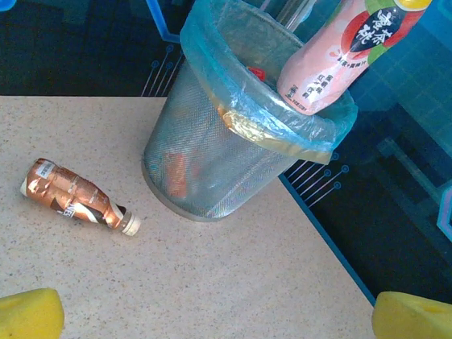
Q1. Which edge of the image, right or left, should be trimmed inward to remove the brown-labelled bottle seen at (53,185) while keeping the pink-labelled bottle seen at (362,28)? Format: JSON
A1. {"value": "left"}

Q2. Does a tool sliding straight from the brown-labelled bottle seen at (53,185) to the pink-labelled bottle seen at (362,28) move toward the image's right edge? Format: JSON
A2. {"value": "yes"}

